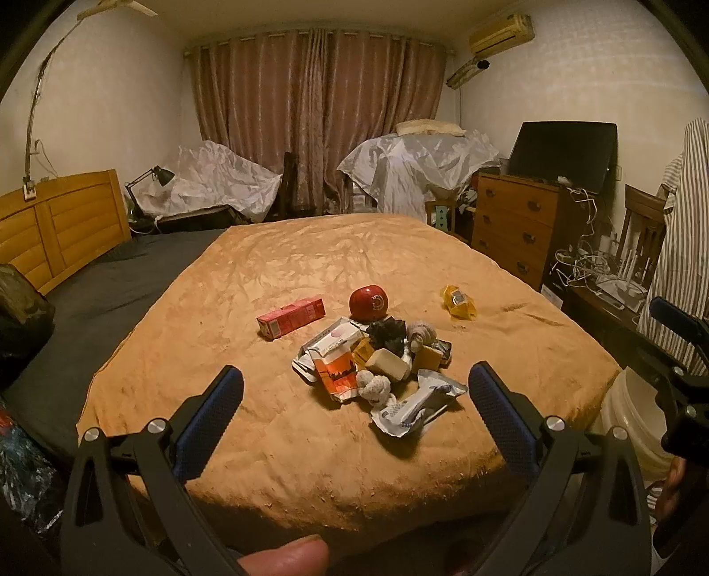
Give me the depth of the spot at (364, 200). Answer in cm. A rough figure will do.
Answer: 226 centimetres
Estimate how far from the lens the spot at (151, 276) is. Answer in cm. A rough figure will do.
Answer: 80 centimetres
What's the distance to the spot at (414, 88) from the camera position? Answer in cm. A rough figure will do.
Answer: 222 centimetres
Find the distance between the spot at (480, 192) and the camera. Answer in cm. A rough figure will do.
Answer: 171 centimetres
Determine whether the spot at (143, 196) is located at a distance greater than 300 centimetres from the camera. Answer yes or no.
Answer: no
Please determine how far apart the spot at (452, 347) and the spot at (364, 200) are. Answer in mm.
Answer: 2017 millimetres
